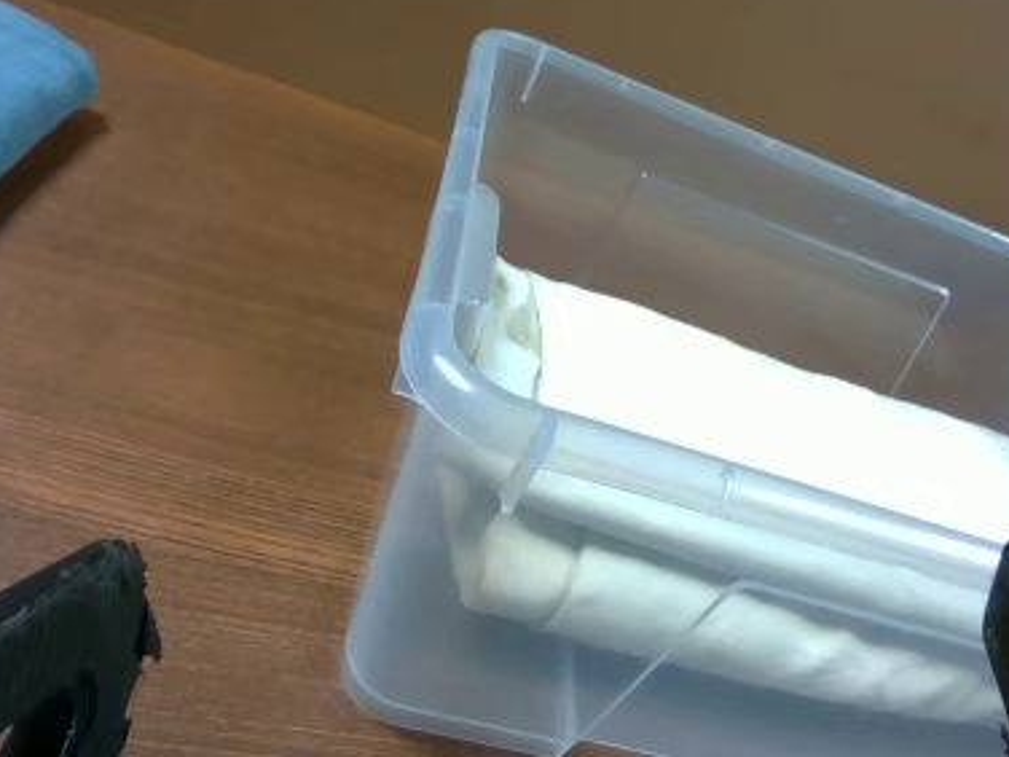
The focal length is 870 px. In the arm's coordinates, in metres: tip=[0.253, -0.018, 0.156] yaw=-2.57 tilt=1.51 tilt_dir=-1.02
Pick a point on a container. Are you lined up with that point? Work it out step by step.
Container: pixel (787, 224)
Going straight down, the gripper lands: below the image
Offset right in the image ≈ 0.149 m
Offset up in the image ≈ 0.341 m
Image right, in the arm's axes = (cos(yaw), sin(yaw)) = (cos(-2.57), sin(-2.57)) = (-0.841, -0.541)
Image up, in the arm's axes = (-sin(yaw), cos(yaw)) = (0.541, -0.841)
Move = offset right × image right + offset up × image up = 0.149 × (-0.841, -0.541) + 0.341 × (0.541, -0.841) = (0.059, -0.367) m
Target = tip + move = (0.253, -0.018) + (0.059, -0.367) = (0.312, -0.385) m
Distance to move = √(0.059² + (-0.367)²) = 0.372 m
Lined up (within 0.02 m)? 0.372 ≥ 0.02, so no
